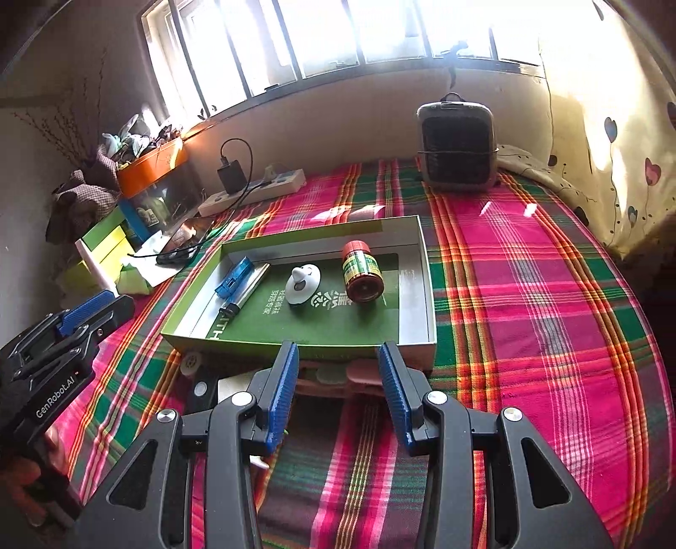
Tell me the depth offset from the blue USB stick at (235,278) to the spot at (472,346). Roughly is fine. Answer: Depth difference is -11 centimetres.
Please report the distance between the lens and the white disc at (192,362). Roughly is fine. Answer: Somewhere near 20 centimetres.
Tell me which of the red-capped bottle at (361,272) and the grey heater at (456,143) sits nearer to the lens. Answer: Looks like the red-capped bottle.
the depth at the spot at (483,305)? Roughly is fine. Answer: Its depth is about 19 centimetres.
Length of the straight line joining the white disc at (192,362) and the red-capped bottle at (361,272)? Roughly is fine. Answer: I get 17 centimetres.
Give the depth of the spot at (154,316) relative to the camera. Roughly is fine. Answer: About 30 centimetres.
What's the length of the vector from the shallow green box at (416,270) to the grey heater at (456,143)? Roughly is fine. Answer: Around 21 centimetres, point to point.
